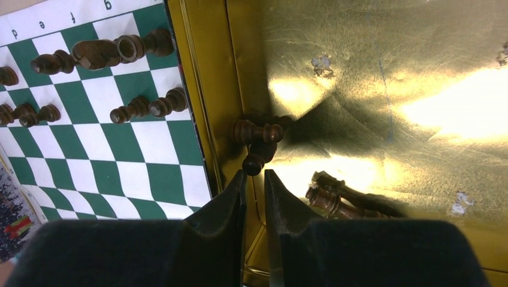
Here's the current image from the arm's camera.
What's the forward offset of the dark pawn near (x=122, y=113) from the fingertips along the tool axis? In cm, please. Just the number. 5
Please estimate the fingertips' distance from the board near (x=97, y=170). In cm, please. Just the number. 19
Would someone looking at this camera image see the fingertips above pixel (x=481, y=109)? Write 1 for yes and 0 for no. 0
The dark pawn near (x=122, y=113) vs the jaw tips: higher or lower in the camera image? higher
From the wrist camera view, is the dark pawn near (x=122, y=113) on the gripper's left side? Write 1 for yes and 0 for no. 1
